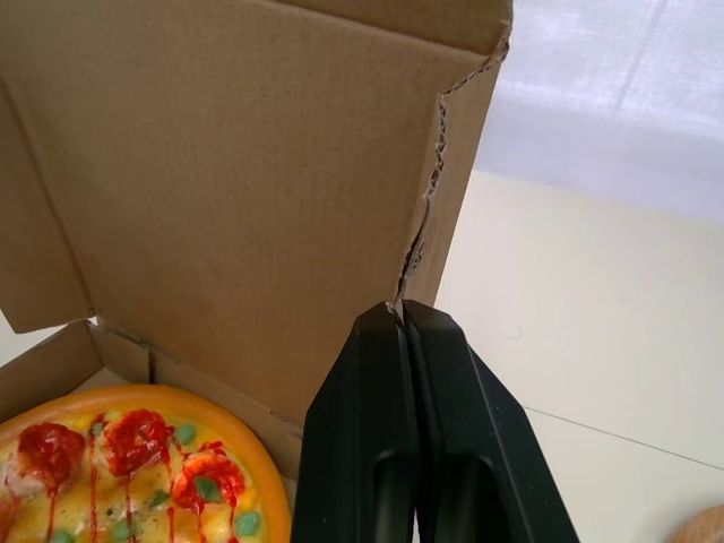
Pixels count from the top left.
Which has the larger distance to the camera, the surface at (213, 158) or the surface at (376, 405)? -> The surface at (213, 158) is farther.
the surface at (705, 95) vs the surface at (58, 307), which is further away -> The surface at (705, 95) sits farther back.
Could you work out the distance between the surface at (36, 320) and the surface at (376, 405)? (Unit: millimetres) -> roughly 231 mm
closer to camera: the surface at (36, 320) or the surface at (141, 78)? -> The closer one is the surface at (141, 78).
